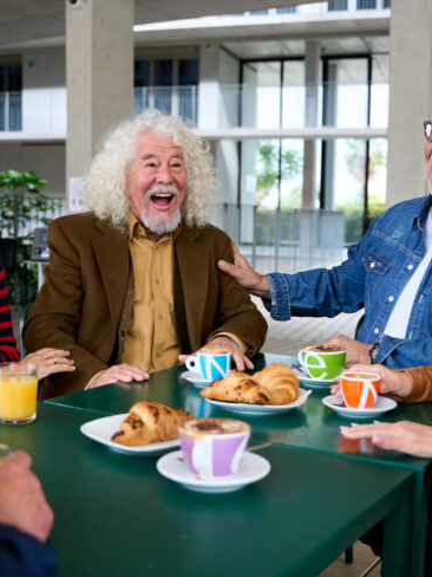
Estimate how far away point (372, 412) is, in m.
1.674
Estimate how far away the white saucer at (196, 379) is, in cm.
198.0
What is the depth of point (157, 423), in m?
1.341
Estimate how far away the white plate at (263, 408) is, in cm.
168.5
